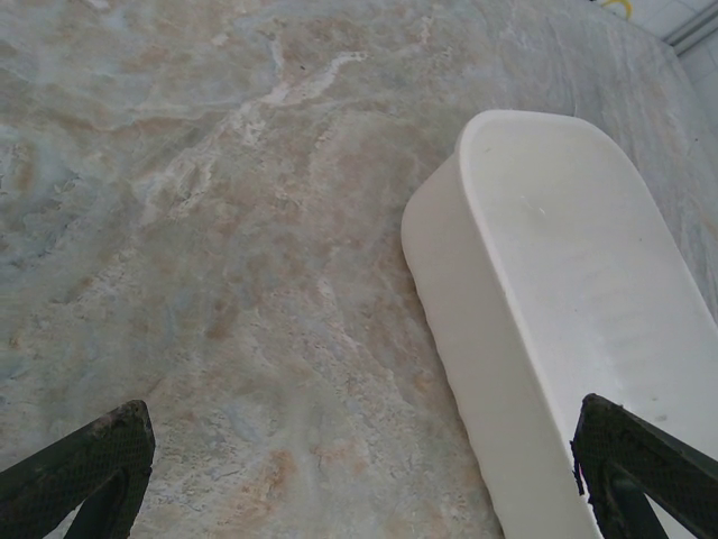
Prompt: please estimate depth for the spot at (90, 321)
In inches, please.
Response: 6.0 in

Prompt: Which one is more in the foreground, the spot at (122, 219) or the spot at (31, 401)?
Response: the spot at (31, 401)

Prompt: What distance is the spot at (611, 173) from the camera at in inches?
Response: 10.6 in

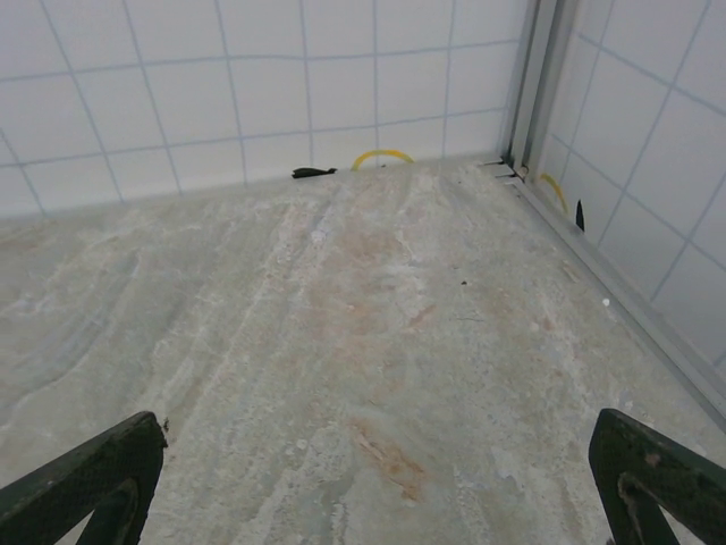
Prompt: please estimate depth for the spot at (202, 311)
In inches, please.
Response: 12.7 in

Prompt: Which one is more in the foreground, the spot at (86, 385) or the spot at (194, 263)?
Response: the spot at (86, 385)

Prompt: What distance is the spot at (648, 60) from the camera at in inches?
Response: 13.7 in

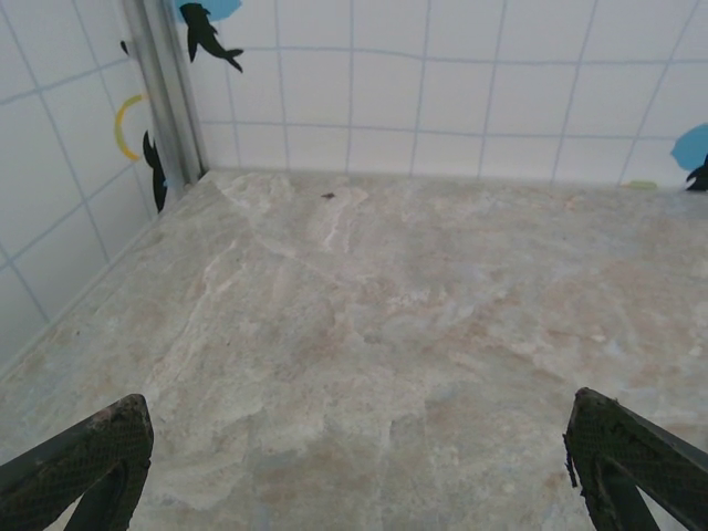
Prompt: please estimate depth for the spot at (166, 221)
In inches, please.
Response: 15.7 in

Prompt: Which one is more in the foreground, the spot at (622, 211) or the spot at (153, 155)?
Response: the spot at (622, 211)

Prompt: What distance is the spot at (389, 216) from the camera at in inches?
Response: 15.5 in

